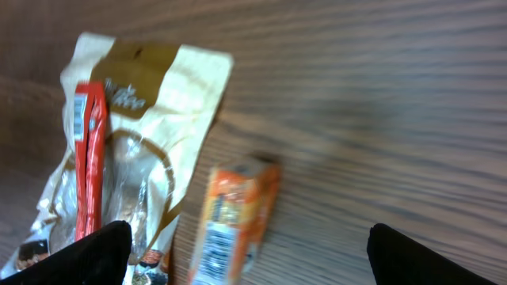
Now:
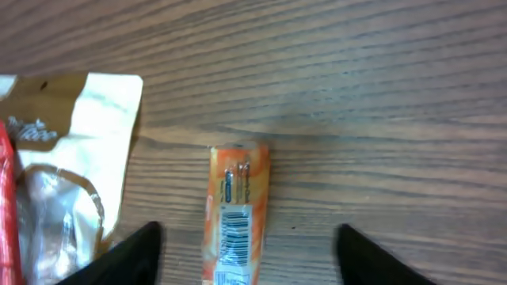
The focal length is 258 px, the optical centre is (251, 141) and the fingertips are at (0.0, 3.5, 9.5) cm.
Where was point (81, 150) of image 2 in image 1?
[164, 124]
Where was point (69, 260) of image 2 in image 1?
[139, 223]
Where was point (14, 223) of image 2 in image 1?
[100, 179]
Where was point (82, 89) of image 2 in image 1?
[173, 62]
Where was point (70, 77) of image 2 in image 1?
[162, 48]
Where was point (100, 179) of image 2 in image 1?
[176, 154]
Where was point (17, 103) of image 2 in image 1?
[113, 66]
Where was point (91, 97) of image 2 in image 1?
[180, 72]
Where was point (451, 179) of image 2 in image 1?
out of view
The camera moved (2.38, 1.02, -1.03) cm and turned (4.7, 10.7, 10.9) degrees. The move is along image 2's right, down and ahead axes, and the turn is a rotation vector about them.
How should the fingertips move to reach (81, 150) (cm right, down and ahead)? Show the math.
Match in image 1: (164, 124)
Lens distortion: small, but there's too little parallax to triangulate reliably
Depth ≈ 17.2 cm
Right of the camera = (x - centre x) · depth / focal length = (81 - 251) · 17.2 / 258 = -11.3 cm
Down from the camera = (y - centre y) · depth / focal length = (150 - 141) · 17.2 / 258 = 0.6 cm
Offset = (right, down, depth) - fingertips = (-11.3, 0.6, 17.2) - (0.0, 3.5, 9.5) = (-11.3, -2.9, 7.7) cm
Between the fingers? no
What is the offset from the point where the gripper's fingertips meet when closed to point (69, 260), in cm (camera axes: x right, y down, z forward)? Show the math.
Match in image 1: (139, 223)
Lens distortion: small
Without the rotation = (139, 223) rotated by (-4.7, -10.7, -10.9) degrees = (94, 285)
Disparity in x = 94 - 69 = 25 px
Pixels from centre = 94 - 251 = -157 px
Depth = (focal length · move right - pixels from centre · move ahead) / disparity = (258 · 2.38 - (-157) · (-1.03)) / 25 = (614.04 - 161.71) / 25 = 452.33 / 25 = 18.1 cm
Right of the camera = (x - centre x) · depth / focal length = (69 - 251) · 18.1 / 258 = -12.8 cm
Down from the camera = (y - centre y) · depth / focal length = (260 - 141) · 18.1 / 258 = 8.3 cm
Offset = (right, down, depth) - fingertips = (-12.8, 8.3, 18.1) - (0.0, 3.5, 9.5) = (-12.8, 4.8, 8.6) cm
Between the fingers? no
